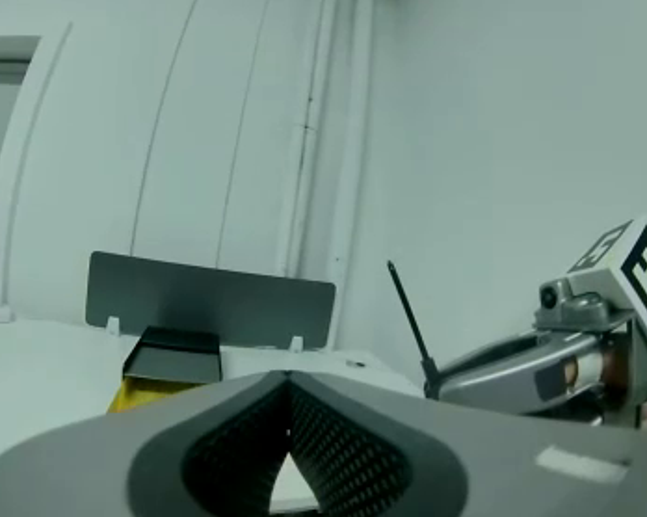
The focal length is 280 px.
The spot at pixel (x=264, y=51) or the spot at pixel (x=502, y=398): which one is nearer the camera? The spot at pixel (x=502, y=398) is closest.
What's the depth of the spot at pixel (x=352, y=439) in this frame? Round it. The camera is 3 in from the spot at pixel (x=352, y=439).
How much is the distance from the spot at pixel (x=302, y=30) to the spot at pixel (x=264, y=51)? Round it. They're about 9 in apart.
